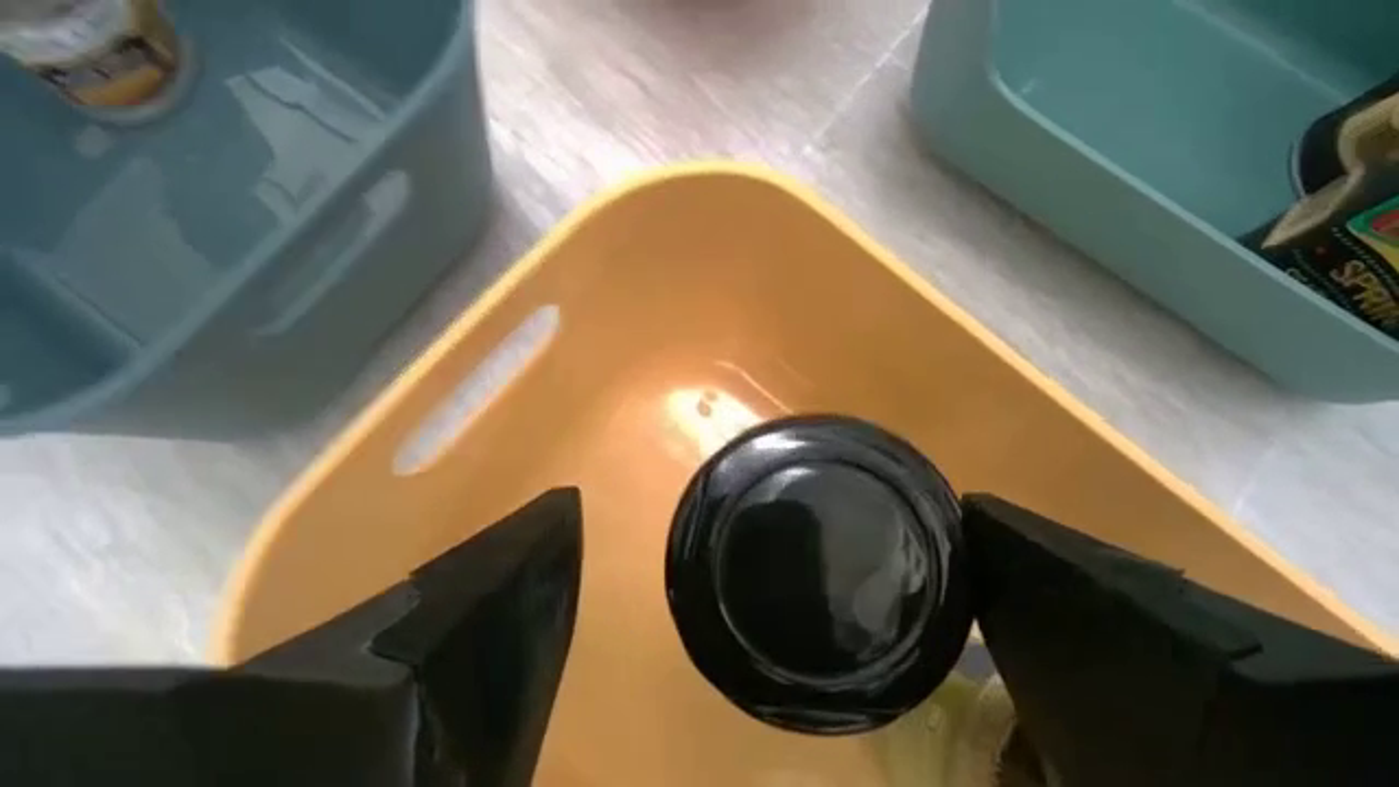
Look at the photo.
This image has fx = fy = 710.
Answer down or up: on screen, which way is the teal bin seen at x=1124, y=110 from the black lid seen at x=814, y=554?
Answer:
up
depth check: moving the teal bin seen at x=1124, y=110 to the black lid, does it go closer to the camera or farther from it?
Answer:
closer
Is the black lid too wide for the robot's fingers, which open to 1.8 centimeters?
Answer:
Yes.
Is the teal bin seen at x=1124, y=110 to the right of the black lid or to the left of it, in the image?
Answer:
right
